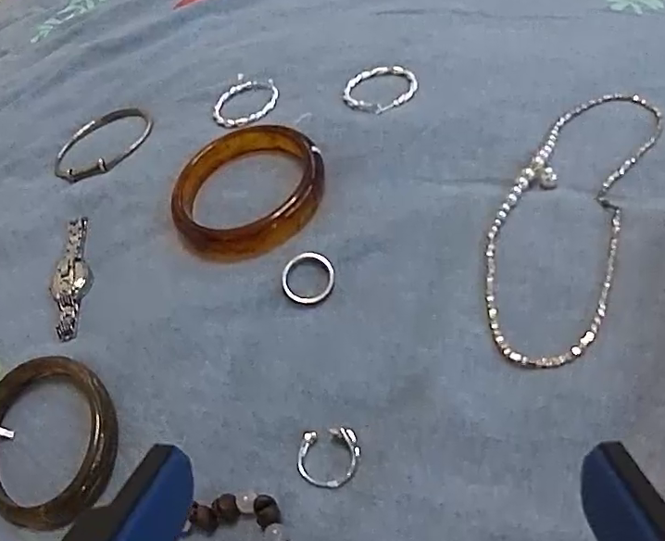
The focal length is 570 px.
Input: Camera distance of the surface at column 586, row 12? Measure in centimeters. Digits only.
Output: 33.0
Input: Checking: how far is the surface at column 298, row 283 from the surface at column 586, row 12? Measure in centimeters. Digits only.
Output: 27.7
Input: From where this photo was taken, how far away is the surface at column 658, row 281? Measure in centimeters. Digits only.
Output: 19.0
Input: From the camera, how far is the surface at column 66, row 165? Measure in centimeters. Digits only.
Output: 32.5
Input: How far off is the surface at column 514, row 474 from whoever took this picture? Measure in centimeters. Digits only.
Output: 16.2
